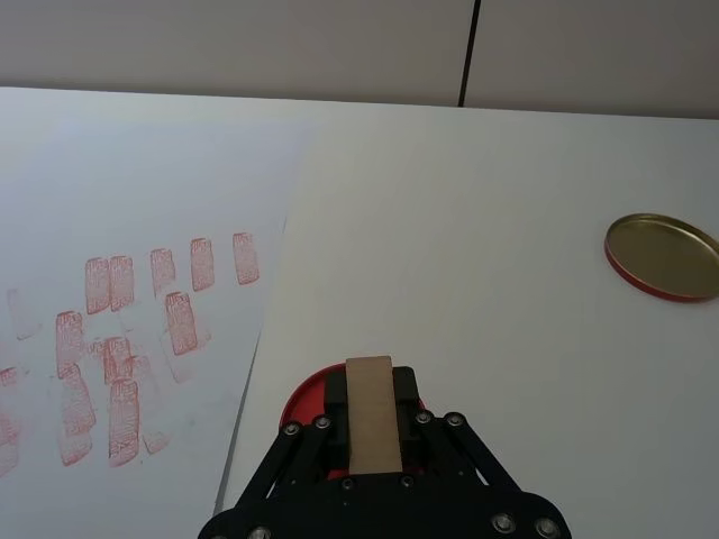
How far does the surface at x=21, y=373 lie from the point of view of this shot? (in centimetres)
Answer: The depth is 21 centimetres.
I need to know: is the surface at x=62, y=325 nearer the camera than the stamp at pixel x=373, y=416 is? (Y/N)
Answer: N
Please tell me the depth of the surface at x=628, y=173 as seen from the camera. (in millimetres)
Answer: Somewhere near 320 millimetres.
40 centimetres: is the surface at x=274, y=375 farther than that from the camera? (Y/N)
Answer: N
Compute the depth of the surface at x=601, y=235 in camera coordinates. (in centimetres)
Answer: Looks like 28 centimetres.
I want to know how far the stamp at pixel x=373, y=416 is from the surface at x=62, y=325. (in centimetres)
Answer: The distance is about 18 centimetres.
